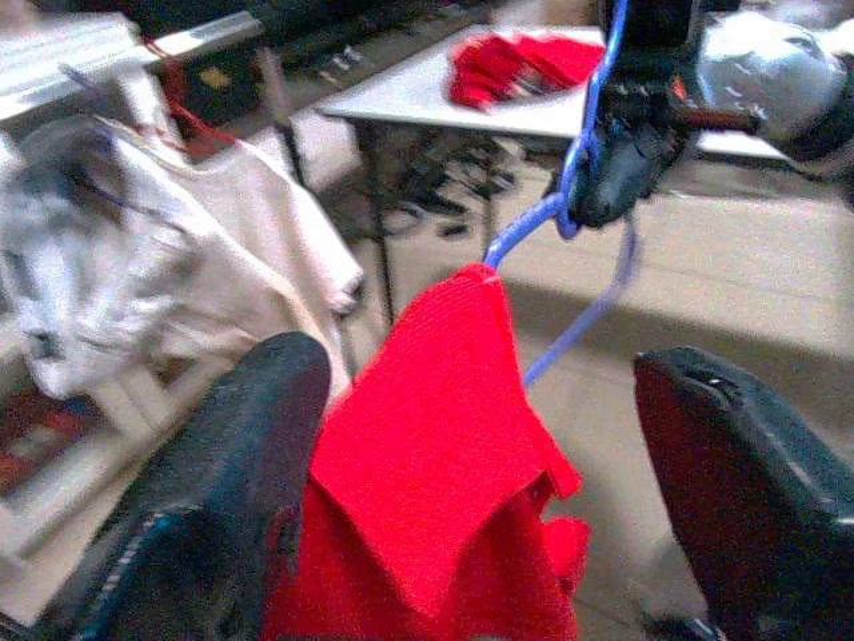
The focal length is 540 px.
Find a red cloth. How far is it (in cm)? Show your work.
Location: (497, 70)
Opposite edges: (525, 95), (527, 36)
Size in pixels = √((527 - 525)² + (95 - 36)²) = 59 px
Physical size ≈ 10.4 cm
Depth = focal length × physical size / size in pixels = 540 × 10.4 / 59 = 95.2 cm
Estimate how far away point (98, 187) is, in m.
0.669
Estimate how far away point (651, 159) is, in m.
0.245
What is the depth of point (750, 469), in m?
0.066
